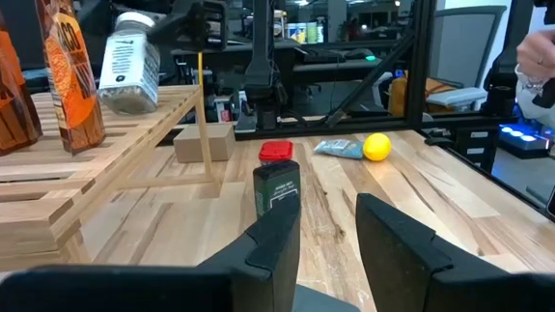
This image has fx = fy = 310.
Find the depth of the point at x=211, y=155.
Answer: 66.0 centimeters
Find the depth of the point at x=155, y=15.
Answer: 36.6 centimeters
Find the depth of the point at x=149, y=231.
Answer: 44.6 centimeters
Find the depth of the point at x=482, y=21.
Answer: 122.8 centimeters
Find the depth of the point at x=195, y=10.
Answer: 34.6 centimeters
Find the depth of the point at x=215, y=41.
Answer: 37.6 centimeters
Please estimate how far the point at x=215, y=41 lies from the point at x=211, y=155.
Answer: 32.1 centimeters
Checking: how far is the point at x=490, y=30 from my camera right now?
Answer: 119.8 centimeters
